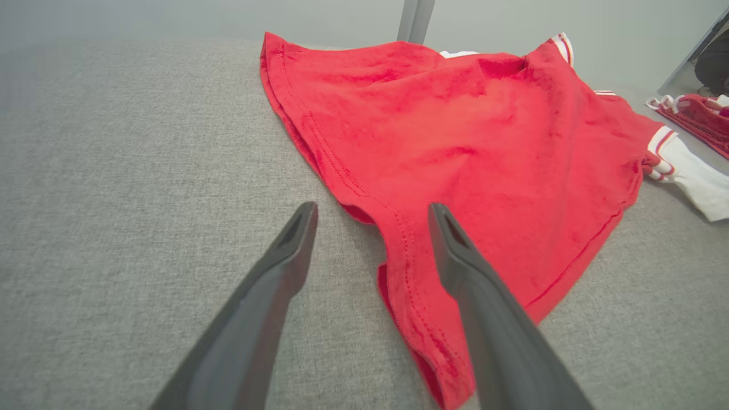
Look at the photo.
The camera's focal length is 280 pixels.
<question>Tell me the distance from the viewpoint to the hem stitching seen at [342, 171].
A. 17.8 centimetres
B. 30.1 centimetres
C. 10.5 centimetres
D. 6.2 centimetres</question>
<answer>A</answer>
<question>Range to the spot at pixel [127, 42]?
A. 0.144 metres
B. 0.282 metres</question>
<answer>B</answer>
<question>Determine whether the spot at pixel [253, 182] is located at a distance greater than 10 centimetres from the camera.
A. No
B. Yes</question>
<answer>B</answer>
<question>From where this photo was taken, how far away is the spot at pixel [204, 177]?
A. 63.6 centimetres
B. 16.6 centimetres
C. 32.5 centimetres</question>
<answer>B</answer>
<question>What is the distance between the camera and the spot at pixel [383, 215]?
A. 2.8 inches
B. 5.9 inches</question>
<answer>B</answer>
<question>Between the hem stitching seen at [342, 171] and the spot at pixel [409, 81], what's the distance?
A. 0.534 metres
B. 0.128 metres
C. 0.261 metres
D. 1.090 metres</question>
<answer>B</answer>
